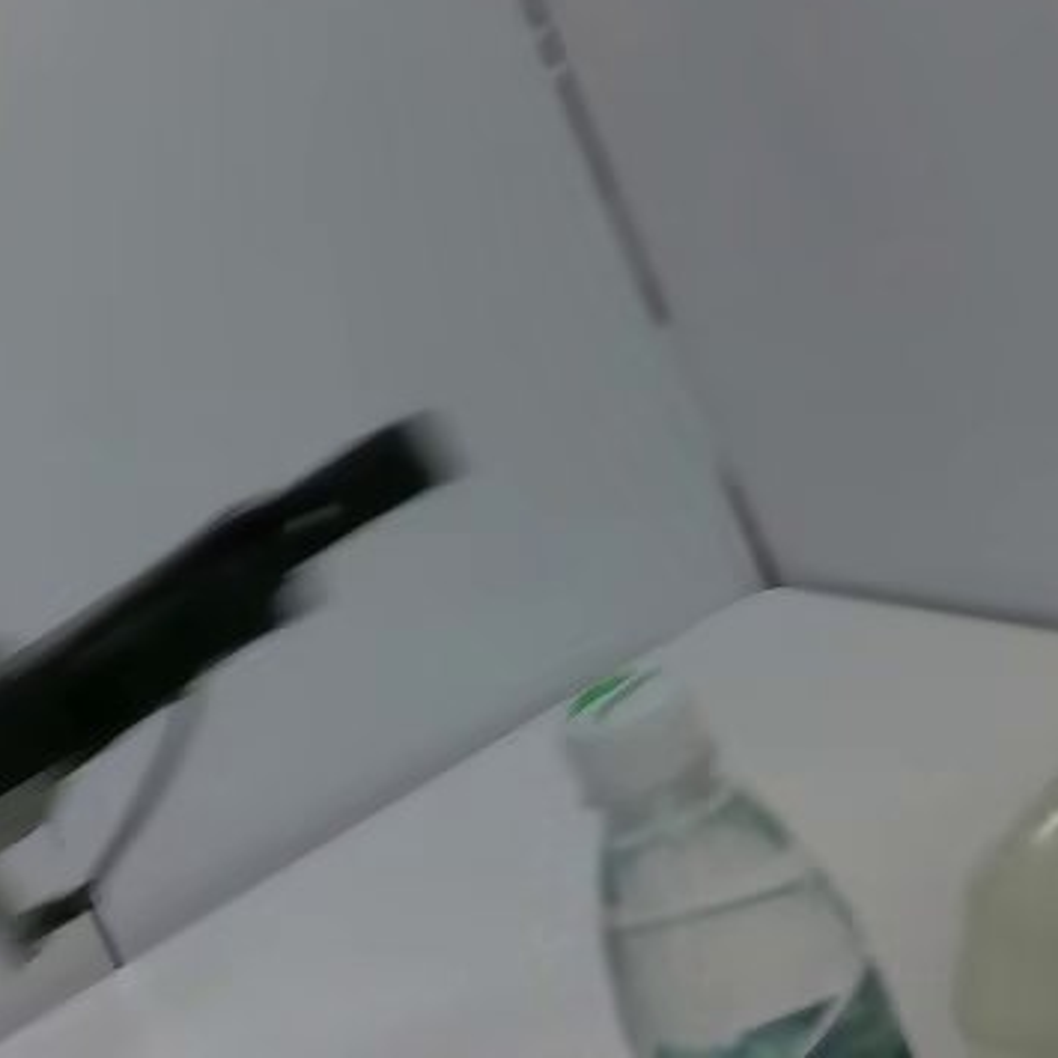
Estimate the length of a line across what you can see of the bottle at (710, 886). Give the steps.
True span ~ 5.1 cm
Opposite edges: (601, 930), (805, 848)
Apparent span = sqrt((805 - 601)**2 + (930 - 848)**2) = 220 px
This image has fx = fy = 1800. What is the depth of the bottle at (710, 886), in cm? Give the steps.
Depth = focal length * true span / apparent span = 1800 * 5.1 / 220 = 41.7 cm
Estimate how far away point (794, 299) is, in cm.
86.7
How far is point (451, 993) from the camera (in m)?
0.708
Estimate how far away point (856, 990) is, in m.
0.404
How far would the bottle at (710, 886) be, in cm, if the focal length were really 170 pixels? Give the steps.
Depth = focal length * true span / apparent span = 170 * 5.1 / 220 = 3.9 cm
